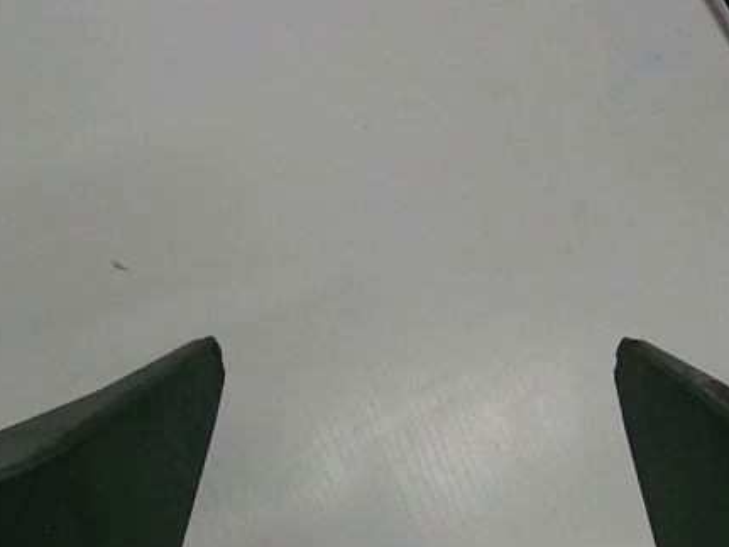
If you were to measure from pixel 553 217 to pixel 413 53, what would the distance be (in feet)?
0.381

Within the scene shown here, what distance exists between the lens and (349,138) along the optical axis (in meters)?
0.335

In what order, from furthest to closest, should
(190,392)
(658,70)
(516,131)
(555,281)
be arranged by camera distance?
(658,70) > (516,131) > (555,281) > (190,392)

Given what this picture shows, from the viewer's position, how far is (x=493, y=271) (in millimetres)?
323

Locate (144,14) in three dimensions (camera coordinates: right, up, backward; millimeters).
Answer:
(-110, 130, -343)

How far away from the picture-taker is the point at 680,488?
4.23 inches

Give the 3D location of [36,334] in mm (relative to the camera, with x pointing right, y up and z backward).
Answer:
(-137, -26, -289)

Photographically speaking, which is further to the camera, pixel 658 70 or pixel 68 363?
pixel 658 70

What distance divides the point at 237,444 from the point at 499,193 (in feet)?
0.572

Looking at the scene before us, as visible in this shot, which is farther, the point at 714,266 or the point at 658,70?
the point at 658,70

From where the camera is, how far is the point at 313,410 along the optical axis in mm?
292

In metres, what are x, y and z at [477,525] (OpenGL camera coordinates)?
(0.050, -0.110, -0.285)

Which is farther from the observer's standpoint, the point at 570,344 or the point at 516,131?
the point at 516,131

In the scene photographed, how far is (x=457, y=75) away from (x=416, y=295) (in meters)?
0.127

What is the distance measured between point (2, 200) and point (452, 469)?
23.1cm

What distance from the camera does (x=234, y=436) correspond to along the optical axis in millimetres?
285

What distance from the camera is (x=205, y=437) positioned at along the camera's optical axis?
14.2cm

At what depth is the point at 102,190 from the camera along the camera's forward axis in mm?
312

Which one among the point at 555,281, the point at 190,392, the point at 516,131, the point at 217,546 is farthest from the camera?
the point at 516,131

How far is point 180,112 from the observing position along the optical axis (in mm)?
329

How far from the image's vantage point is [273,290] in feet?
1.006

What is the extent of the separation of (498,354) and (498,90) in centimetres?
14.5

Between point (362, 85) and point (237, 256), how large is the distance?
11.2 cm
